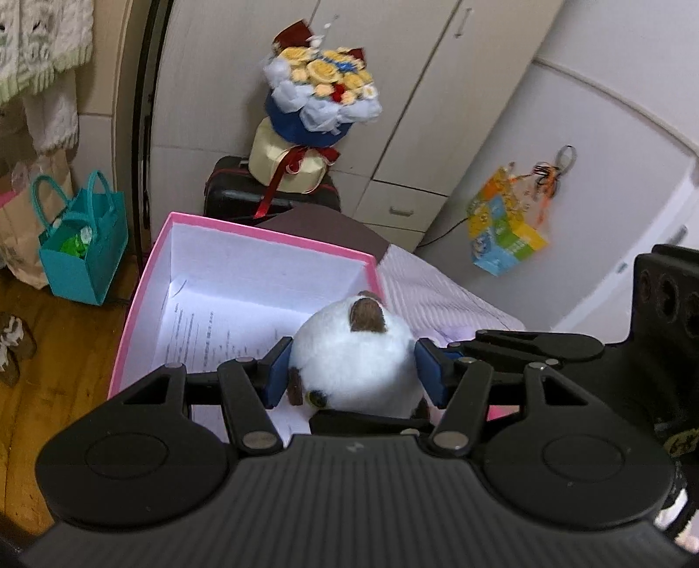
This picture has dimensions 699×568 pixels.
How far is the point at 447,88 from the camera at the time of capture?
0.848m

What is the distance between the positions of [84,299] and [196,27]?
2.492ft

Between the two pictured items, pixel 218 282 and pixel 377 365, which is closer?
pixel 377 365

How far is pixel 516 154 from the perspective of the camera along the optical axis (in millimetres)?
922

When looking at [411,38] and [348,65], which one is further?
[411,38]

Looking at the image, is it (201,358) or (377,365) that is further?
(201,358)

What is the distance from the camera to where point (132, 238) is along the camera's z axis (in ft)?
3.141

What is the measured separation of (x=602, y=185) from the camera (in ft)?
2.055

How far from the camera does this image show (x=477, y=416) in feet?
0.219

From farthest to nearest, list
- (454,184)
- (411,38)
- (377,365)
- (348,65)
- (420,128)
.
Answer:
(454,184)
(420,128)
(411,38)
(348,65)
(377,365)

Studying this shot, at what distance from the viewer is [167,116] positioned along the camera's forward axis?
27.59 inches

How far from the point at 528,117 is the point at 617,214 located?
475mm

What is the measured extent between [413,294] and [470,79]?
76.1 cm

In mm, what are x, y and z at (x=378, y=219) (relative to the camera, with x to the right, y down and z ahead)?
(93, -184, 1207)

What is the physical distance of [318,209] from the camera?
1.907 ft

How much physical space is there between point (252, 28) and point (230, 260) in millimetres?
654

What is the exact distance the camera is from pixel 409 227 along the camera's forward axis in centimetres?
128.4

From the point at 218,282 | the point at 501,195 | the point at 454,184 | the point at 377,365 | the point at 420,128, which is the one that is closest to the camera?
the point at 377,365

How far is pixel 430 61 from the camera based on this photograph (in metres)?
0.775

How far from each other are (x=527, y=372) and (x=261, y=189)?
752 millimetres

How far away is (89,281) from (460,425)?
2.902 ft

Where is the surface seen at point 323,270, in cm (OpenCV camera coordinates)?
(-3.0, 0.1, 33.1)

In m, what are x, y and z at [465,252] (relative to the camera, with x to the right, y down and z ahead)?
(0.401, -0.059, 1.122)
